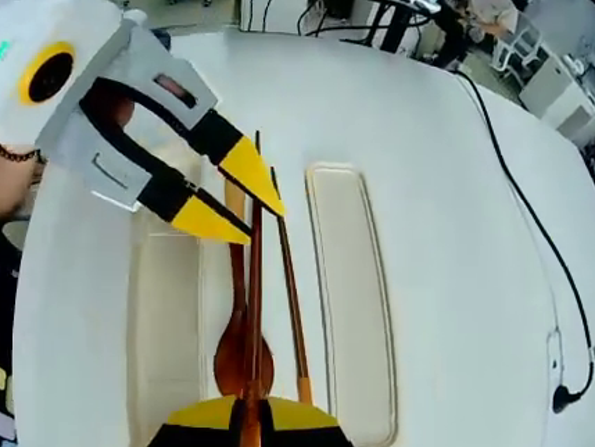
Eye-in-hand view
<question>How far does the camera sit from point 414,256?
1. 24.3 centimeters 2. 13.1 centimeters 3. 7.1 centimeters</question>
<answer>1. 24.3 centimeters</answer>
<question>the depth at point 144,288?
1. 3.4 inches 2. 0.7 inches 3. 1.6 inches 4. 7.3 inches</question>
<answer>4. 7.3 inches</answer>
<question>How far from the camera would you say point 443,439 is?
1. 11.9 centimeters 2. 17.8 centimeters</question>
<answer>2. 17.8 centimeters</answer>
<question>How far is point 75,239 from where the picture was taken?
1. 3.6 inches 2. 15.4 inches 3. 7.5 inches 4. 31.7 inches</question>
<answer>3. 7.5 inches</answer>
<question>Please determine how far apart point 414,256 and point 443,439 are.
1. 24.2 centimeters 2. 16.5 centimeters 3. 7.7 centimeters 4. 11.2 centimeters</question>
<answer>2. 16.5 centimeters</answer>
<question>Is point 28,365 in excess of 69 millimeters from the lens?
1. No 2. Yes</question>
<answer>2. Yes</answer>
